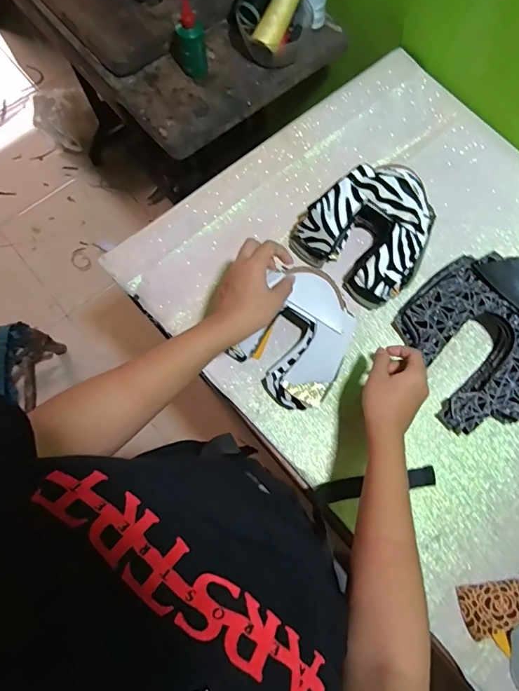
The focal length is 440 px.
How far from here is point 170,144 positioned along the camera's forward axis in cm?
70.4

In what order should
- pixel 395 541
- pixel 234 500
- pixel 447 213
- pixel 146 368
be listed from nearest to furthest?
pixel 234 500
pixel 395 541
pixel 146 368
pixel 447 213

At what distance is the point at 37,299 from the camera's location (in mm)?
1448

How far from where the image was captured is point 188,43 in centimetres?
68.4

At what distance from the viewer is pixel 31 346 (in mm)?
1169

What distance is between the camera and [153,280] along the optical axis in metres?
0.637

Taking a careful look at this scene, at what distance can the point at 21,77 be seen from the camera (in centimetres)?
166.3

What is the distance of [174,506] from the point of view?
0.248 m

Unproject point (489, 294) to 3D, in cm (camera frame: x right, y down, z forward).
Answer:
(29.2, -6.4, 53.1)

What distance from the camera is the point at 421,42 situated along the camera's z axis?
0.717 meters

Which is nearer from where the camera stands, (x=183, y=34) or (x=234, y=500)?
(x=234, y=500)

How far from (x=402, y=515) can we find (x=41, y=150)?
1.693 m

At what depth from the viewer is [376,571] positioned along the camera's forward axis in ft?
1.177

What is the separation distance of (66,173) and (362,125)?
1241mm

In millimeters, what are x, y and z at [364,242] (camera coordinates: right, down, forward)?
(157, -153, 636)

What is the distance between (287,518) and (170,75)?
69.7cm

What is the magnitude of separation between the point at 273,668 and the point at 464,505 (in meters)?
0.432

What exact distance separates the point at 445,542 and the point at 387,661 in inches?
10.46

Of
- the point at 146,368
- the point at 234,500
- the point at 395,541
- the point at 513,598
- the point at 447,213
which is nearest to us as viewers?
the point at 234,500

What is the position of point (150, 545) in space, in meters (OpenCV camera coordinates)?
(-0.051, 0.095, 0.217)

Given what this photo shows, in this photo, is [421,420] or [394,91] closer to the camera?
[421,420]

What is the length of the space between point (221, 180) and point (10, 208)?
3.926ft

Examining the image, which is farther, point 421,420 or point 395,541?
point 421,420
